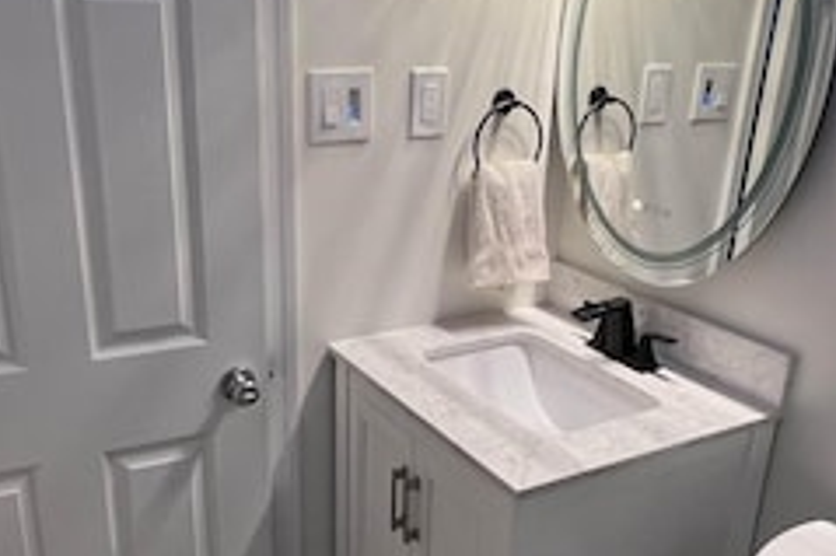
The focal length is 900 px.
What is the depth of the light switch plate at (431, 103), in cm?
167.9
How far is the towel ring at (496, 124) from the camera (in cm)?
177.5
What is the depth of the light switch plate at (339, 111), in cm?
159.2
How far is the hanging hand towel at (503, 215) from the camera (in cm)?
177.9
